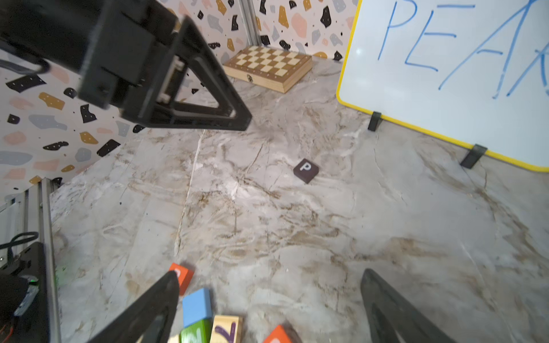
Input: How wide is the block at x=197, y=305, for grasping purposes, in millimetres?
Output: Around 34 millimetres, I'd say.
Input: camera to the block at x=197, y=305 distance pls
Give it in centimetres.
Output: 23.1 centimetres or so.
